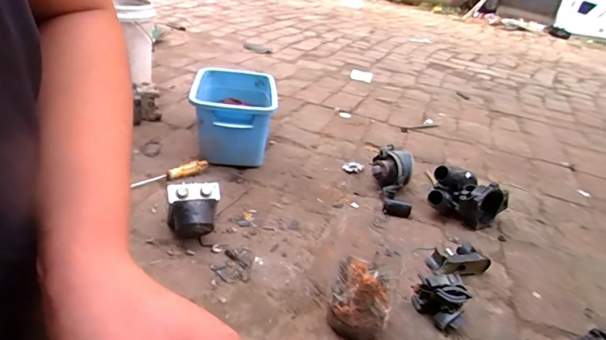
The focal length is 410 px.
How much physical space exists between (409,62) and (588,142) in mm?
1097

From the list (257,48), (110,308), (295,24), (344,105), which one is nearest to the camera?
(110,308)

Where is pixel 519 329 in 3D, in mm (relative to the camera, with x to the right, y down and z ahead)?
(336, 248, 642)

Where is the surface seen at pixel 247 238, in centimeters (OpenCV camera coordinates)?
(-10.4, 12.8, 76.8)

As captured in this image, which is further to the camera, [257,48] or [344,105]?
[257,48]

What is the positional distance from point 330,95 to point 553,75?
1.409m

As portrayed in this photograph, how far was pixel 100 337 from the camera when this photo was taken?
0.164 metres

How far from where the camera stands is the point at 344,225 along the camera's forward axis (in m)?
0.842

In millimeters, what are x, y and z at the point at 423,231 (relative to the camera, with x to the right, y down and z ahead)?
(249, 127, 852)

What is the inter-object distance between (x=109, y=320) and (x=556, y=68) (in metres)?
2.767

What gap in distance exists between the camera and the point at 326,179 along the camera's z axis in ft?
3.323

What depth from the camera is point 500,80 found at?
2.194 metres

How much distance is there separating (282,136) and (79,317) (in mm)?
1012

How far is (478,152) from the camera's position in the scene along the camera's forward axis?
1.249 meters

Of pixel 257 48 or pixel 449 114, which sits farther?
pixel 257 48

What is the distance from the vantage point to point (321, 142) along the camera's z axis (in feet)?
3.911

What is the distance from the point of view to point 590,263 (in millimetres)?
800

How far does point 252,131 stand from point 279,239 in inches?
10.43

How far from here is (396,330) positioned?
1.998 feet

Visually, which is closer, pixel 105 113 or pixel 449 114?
pixel 105 113

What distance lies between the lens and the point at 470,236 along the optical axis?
0.856m

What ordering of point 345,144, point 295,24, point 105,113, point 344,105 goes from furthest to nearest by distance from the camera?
point 295,24
point 344,105
point 345,144
point 105,113

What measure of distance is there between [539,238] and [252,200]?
0.606 meters
